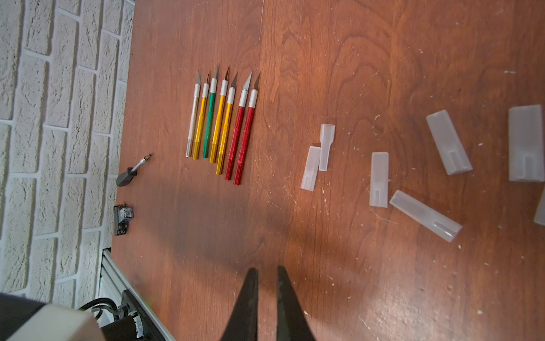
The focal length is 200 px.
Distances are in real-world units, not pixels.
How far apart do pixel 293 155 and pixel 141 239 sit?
410 millimetres

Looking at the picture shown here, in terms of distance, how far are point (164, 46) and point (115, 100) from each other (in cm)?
28.9

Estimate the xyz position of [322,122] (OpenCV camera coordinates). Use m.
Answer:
(0.049, -0.044, 0.198)

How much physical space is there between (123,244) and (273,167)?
496 millimetres

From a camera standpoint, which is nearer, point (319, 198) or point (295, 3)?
point (319, 198)

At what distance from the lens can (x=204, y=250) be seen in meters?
0.303

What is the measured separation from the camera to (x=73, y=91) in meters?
0.510

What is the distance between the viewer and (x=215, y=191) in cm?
29.2

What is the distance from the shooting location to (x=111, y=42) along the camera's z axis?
56.2cm

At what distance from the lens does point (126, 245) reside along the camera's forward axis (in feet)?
1.608

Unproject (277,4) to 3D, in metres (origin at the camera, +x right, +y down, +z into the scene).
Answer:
(0.006, -0.186, 0.238)

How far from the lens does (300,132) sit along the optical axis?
0.698ft

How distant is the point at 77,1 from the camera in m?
0.501

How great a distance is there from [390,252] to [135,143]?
55.7 cm

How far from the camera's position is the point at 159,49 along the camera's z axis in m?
0.435

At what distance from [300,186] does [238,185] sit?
0.297ft

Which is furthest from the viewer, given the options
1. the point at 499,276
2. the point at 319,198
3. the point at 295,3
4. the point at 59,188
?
the point at 59,188

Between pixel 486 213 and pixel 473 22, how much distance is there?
0.117 meters

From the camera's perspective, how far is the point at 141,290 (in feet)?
1.408

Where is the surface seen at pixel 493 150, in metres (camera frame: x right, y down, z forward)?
(0.138, -0.012, 0.130)

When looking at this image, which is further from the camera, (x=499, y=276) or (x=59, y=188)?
(x=59, y=188)

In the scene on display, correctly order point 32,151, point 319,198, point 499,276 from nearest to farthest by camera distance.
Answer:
point 499,276
point 319,198
point 32,151

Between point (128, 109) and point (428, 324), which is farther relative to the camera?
point (128, 109)
